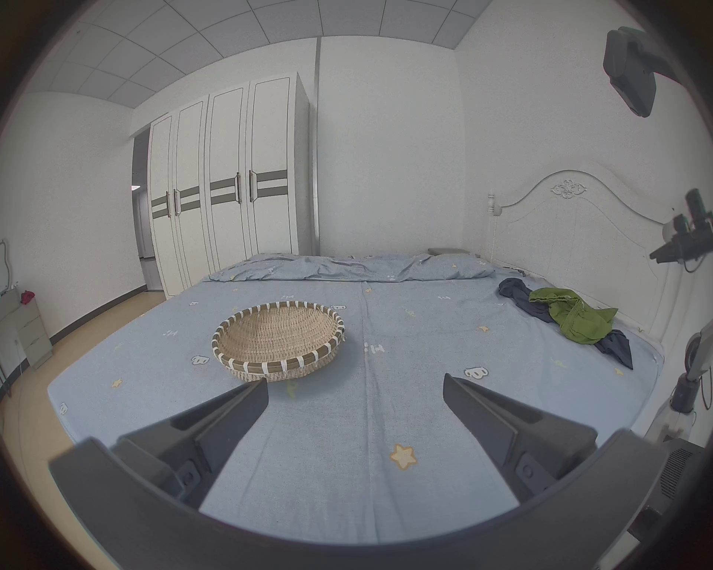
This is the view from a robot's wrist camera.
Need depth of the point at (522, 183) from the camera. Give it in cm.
Roughly 93.4 cm.
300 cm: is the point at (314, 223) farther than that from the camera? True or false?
False.
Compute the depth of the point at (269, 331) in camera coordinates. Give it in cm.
Roughly 46.7 cm.
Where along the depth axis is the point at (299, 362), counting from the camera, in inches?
Roughly 10.6 in.
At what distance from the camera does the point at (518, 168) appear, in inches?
Roughly 36.8 in.
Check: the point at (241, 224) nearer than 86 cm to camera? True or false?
False.
